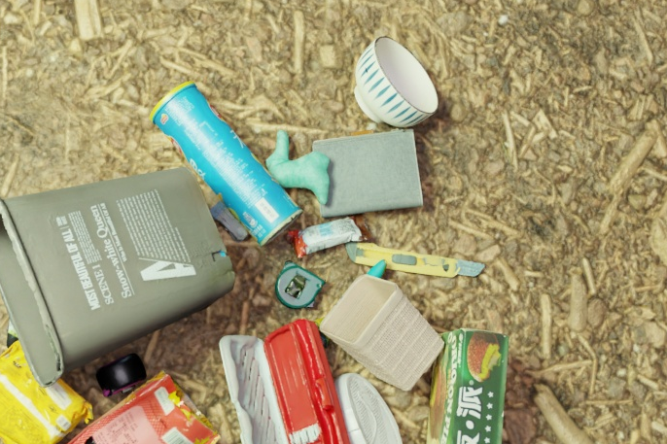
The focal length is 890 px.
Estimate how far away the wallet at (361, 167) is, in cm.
112.8
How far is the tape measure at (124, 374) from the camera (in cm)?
105.5
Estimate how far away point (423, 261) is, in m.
1.129
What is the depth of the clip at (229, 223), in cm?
110.9
